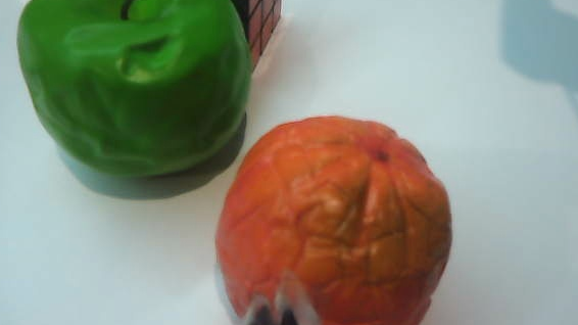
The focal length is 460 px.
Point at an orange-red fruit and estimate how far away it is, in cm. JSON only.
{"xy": [334, 201], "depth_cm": 11.3}
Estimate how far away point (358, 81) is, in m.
0.24
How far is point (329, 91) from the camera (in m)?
0.23
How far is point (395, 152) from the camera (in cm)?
13.1
